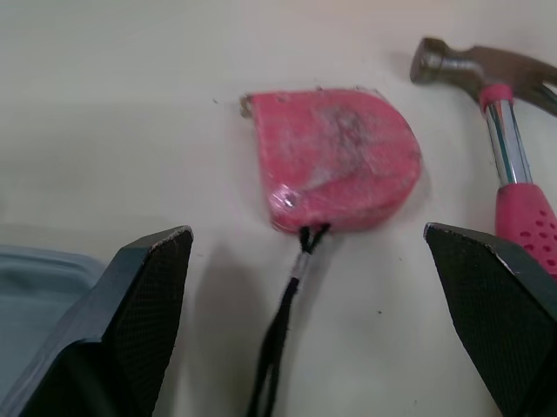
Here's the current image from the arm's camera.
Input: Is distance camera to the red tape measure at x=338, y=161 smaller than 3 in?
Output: No
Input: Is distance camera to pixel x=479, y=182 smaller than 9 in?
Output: Yes
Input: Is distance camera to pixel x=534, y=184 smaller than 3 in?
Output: No
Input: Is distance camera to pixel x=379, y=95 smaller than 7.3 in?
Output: Yes
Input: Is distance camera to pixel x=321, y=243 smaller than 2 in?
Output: No
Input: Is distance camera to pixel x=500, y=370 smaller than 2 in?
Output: No
